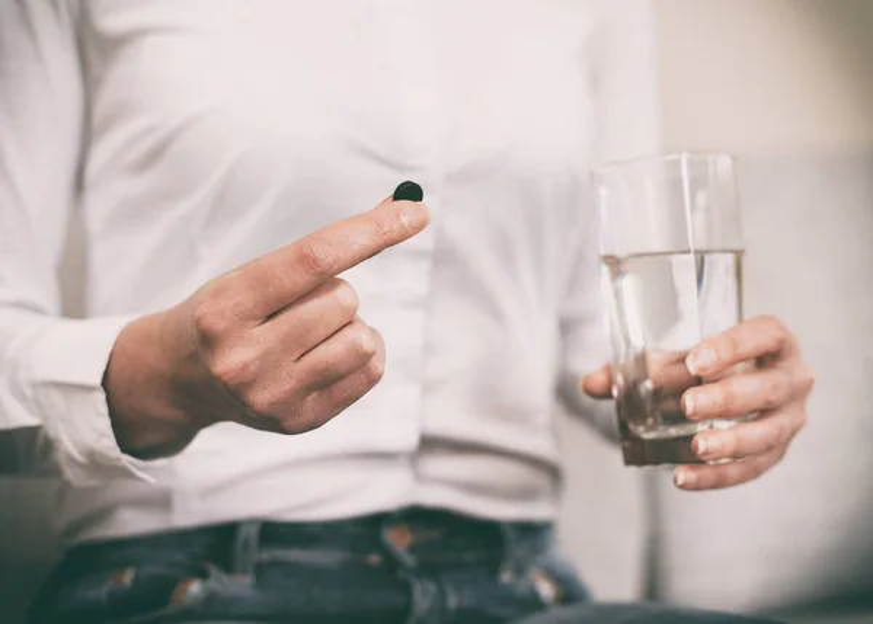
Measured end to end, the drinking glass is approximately 0.149 m.
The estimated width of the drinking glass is 0.066 m.
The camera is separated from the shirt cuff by 0.653 m.
